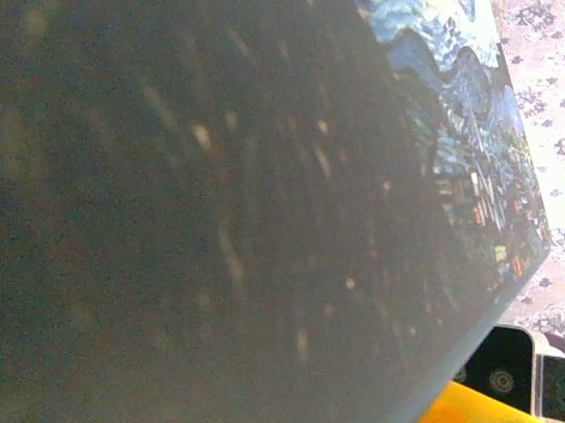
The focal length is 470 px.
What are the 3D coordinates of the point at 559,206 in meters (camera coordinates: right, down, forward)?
(0.354, -0.007, 0.571)

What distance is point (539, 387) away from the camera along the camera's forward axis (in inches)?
6.51

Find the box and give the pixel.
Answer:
(235, 212)

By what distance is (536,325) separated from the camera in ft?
1.906

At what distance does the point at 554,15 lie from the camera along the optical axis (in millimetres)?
582

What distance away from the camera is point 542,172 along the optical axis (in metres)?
0.584

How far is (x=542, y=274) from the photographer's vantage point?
58.0 centimetres

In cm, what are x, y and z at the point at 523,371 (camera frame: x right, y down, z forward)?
(9.0, 6.0, 16.9)

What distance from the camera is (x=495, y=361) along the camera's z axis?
176mm

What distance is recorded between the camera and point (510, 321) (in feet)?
1.966

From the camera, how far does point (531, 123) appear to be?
59.4 centimetres
